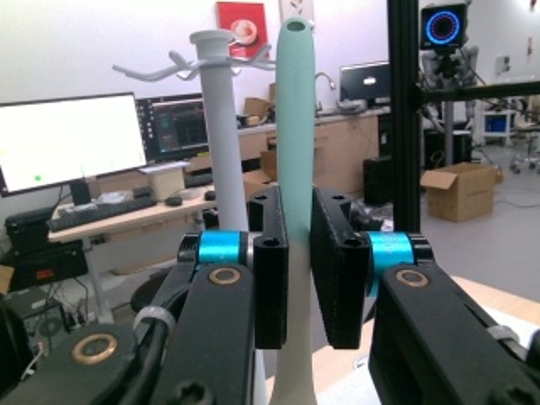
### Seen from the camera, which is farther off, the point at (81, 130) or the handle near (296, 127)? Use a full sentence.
Given the point at (81, 130) and the handle near (296, 127), the farther one from the lens is the point at (81, 130).

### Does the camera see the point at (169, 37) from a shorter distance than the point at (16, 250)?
no

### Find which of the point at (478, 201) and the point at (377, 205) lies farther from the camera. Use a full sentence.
Between the point at (478, 201) and the point at (377, 205), the one lying at greater depth is the point at (377, 205).

